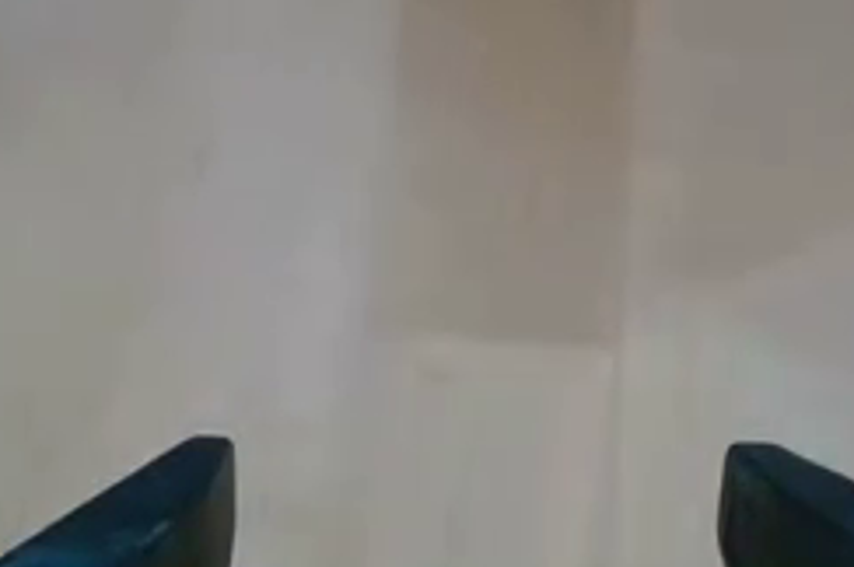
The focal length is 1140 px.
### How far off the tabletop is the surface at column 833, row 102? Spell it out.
zero millimetres

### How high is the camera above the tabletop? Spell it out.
one hundred eighty-five millimetres

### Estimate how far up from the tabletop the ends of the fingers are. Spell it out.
seventy-nine millimetres

